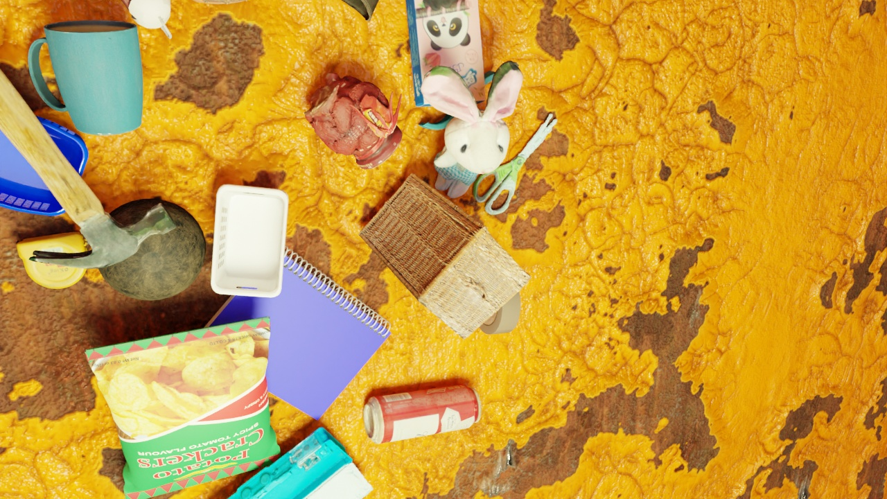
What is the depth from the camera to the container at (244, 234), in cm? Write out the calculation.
Edge pixels: (252, 186), (244, 296)
Real span across the line of sight ≈ 13.3 cm
Span in pixels = sqrt((252 - 244)^2 + (296 - 186)^2) = 110 px
Focal length ≈ 640 px
Distance = focal length * real span / span in pixels = 640 * 13.3 / 110 = 77.4 cm
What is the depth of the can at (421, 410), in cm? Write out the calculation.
Edge pixels: (363, 422), (480, 404)
Real span across the line of sight ≈ 17.6 cm
Span in pixels = sqrt((480 - 363)^2 + (422 - 404)^2) = 118 px
Distance = focal length * real span / span in pixels = 640 * 17.6 / 118 = 95.5 cm
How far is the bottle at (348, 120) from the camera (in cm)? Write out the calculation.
Edge pixels: (311, 99), (401, 138)
Real span across the line of sight ≈ 11.8 cm
Span in pixels = sqrt((401 - 311)^2 + (138 - 99)^2) = 98 px
Distance = focal length * real span / span in pixels = 640 * 11.8 / 98 = 77.1 cm
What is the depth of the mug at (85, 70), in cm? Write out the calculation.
Edge pixels: (29, 72), (142, 72)
Real span across the line of sight ≈ 11.7 cm
Span in pixels = 142 - 29 = 113 px
Distance = focal length * real span / span in pixels = 640 * 11.7 / 113 = 66.3 cm
